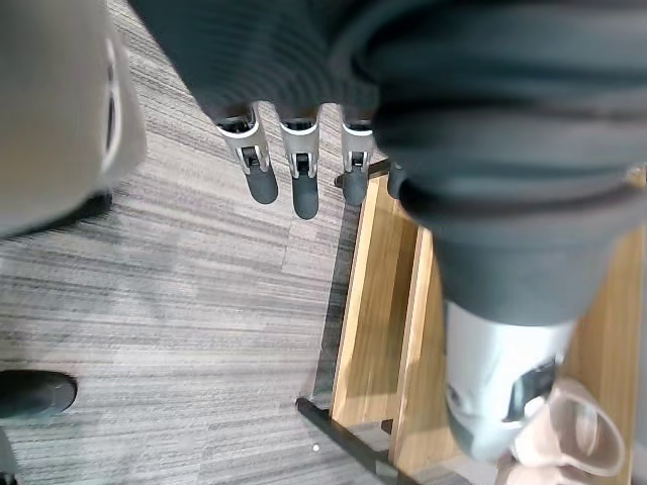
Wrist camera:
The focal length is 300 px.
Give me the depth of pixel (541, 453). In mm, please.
298 mm
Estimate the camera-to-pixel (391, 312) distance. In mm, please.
676 mm
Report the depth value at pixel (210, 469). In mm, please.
551 mm
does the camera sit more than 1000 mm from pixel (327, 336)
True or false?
False
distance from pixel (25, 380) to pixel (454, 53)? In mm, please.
608 mm
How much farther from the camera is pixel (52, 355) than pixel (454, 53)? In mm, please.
391 mm
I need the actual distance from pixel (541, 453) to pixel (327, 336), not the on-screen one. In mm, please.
452 mm
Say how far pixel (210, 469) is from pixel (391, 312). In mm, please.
453 mm
